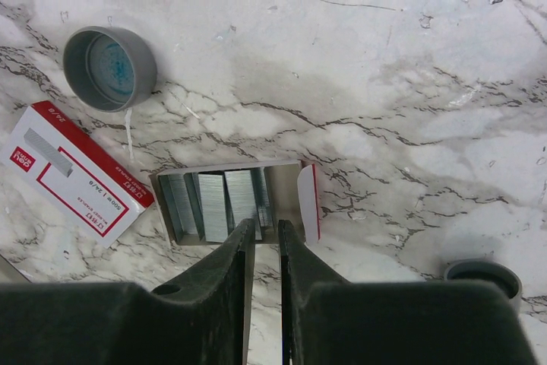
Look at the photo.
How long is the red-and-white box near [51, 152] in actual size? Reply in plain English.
The longest side of the red-and-white box near [51, 152] is approximately 0.067 m.
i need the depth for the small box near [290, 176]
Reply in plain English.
The photo places the small box near [290, 176] at a depth of 0.150 m.
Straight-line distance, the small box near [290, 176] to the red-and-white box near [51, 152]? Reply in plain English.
Going straight from the small box near [290, 176] to the red-and-white box near [51, 152] covers 0.114 m.
